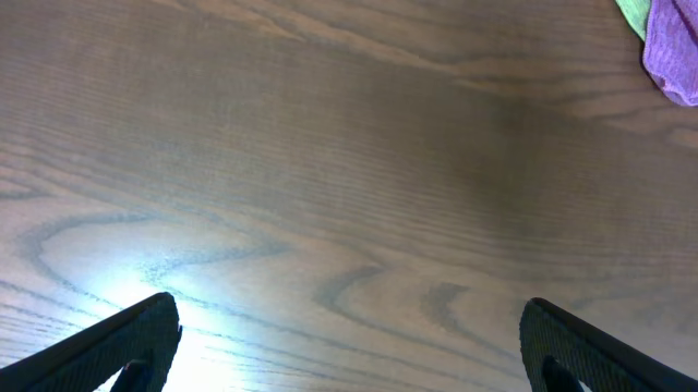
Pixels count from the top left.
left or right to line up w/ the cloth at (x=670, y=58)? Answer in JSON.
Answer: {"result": "right"}
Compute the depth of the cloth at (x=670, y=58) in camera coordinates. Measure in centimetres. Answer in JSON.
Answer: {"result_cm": 33.8}
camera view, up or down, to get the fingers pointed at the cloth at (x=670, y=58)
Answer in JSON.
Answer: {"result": "up"}
